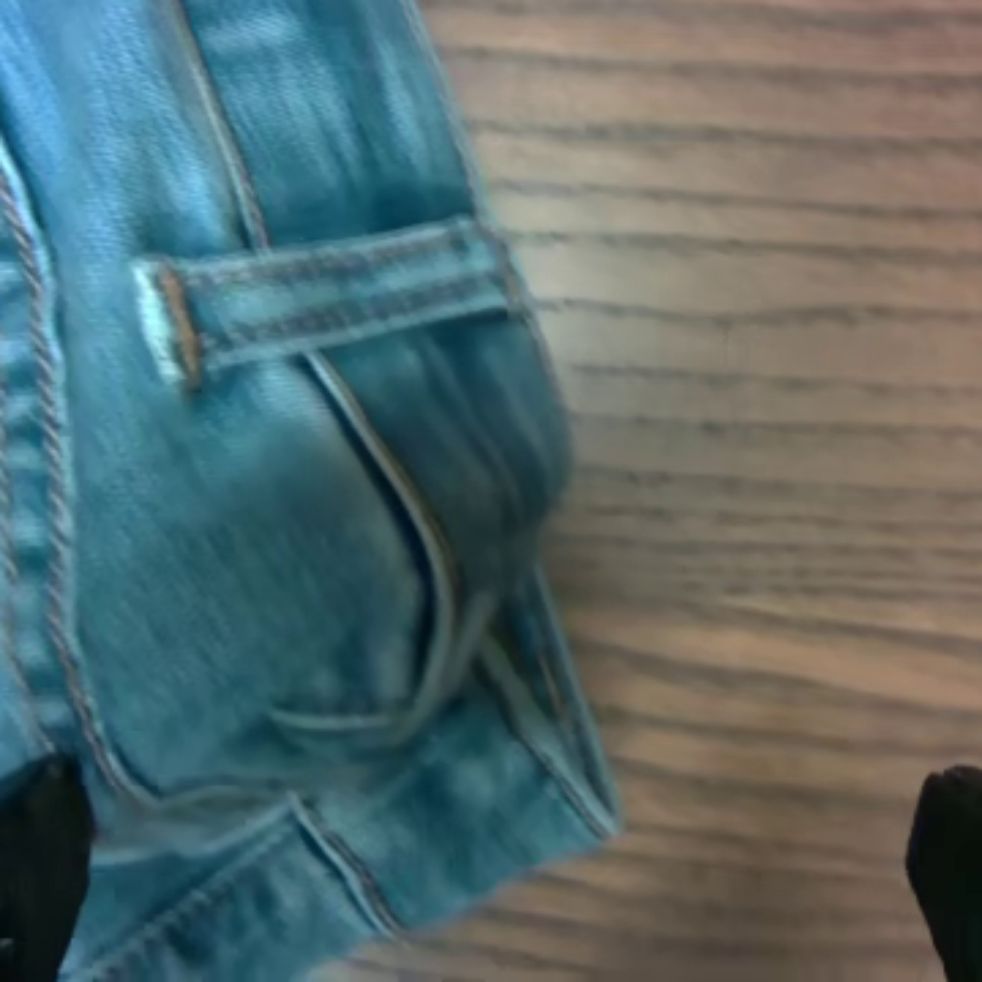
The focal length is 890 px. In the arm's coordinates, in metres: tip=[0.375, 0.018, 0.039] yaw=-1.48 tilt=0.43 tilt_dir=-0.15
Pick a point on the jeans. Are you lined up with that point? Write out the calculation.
Jeans: at (105, 435)
Spot straight below the gripper: (466, 699)
Gap right in the image ≈ -0.057 m
Gap up in the image ≈ 0.042 m
Image right, in the arm's axes = (cos(yaw), sin(yaw)) = (cos(-1.48), sin(-1.48)) = (0.091, -0.996)
Image up, in the arm's axes = (-sin(yaw), cos(yaw)) = (0.996, 0.091)
Move = gap right · image right + gap up · image up = -0.057 · (0.091, -0.996) + 0.042 · (0.996, 0.091) = (0.037, 0.061) m
Target = tip + move = (0.375, 0.018) + (0.037, 0.061) = (0.412, 0.079) m
Distance to move = √(0.037² + 0.061²) = 0.071 m
Lined up (within 0.02 m)? 0.071 ≥ 0.02, so no
